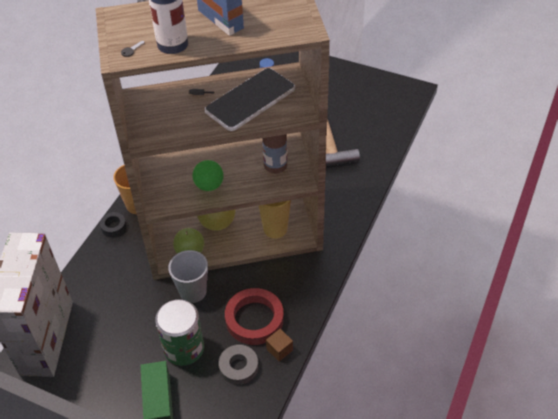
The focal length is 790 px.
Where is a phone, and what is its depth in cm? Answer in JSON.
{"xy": [249, 99], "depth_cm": 134.2}
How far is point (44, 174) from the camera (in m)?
2.904
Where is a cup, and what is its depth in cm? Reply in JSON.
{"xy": [189, 271], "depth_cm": 151.8}
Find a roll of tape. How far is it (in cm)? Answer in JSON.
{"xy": [111, 219], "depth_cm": 163.6}
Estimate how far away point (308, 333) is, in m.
1.462
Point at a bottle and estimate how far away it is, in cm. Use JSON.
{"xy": [275, 154], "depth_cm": 143.1}
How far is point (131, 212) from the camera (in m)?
1.655
